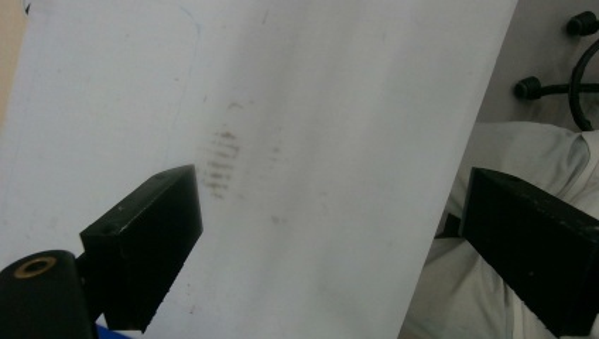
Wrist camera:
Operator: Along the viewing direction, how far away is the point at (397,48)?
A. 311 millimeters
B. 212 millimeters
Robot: A.
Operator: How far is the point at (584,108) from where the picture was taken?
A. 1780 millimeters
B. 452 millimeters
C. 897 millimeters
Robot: C.
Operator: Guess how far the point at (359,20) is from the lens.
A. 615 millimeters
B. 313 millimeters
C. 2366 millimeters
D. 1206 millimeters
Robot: B.
